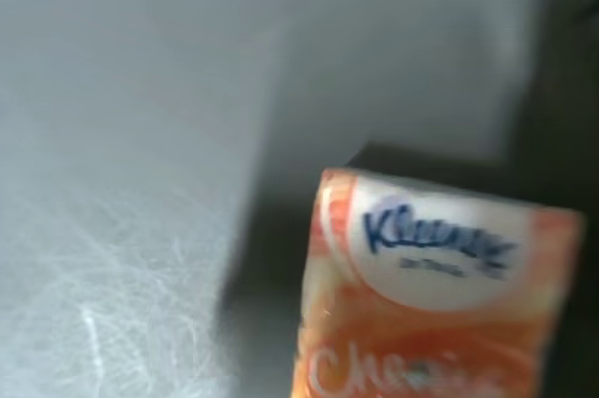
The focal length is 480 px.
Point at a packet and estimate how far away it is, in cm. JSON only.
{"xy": [438, 264], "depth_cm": 9.8}
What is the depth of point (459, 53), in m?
0.120
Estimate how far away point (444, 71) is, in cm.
12.1
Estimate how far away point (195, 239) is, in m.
0.127
